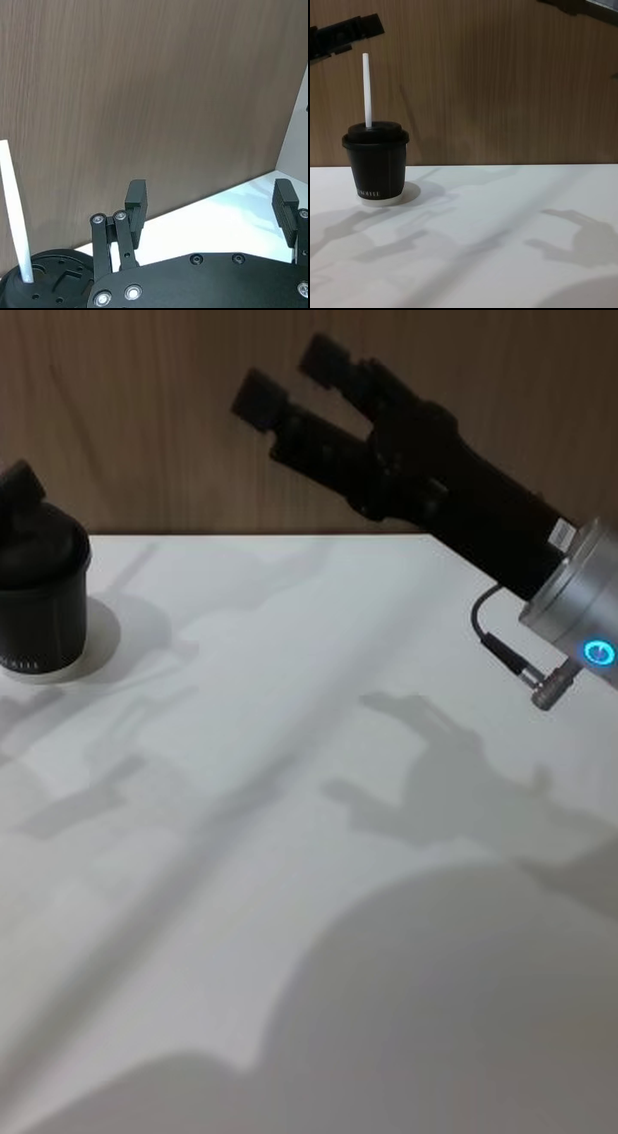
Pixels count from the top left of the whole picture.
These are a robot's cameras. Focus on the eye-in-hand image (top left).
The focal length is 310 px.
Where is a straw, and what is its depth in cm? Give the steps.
Position in the image: (12, 212)
Edge pixels: (2, 140), (27, 282)
Size in the image = √((27 − 2)² + (282 − 140)²) = 144 px
Physical size ≈ 11.1 cm
Distance = focal length × physical size / size in the image = 310 × 11.1 / 144 = 23.9 cm
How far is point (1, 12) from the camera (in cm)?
27.0
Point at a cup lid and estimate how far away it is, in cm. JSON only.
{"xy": [39, 293], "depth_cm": 22.9}
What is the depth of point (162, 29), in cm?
41.9
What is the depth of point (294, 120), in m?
0.901
